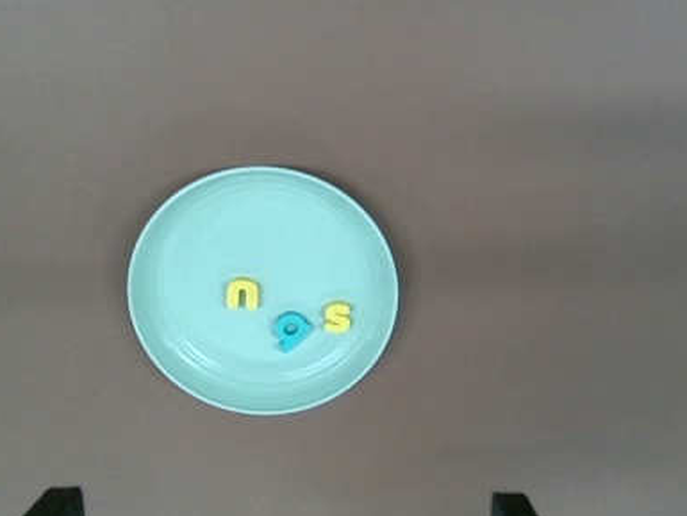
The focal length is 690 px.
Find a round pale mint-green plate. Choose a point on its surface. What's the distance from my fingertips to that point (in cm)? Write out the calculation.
Where the fingertips would meet: at (294, 507), depth ≈ 16.4 cm
Round pale mint-green plate: at (277, 227), depth ≈ 51.0 cm
Forward = object depth - fingertip depth = 51.0 - 16.4 = 34.6 cm
Right of the fingertips ≈ -3.5 cm
Down from the fingertips ≈ -8.1 cm
Distance = √(forward² + right² + down²) = √(34.6² + (-3.5)² + (-8.1)²) = 35.7 cm
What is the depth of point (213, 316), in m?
0.534
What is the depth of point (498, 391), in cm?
56.7
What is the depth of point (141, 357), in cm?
55.0
